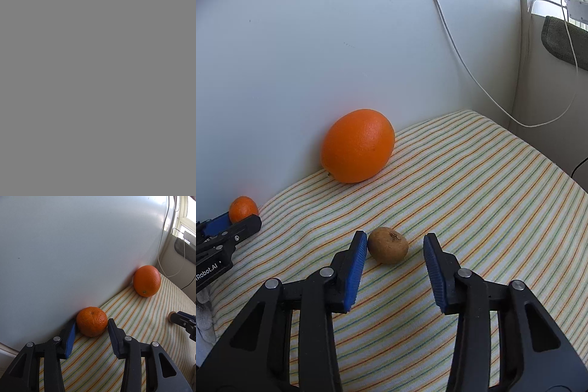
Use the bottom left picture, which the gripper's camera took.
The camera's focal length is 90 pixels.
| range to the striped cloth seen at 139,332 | 12 centimetres |
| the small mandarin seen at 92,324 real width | 4 centimetres |
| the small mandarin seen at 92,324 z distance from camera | 10 centimetres |
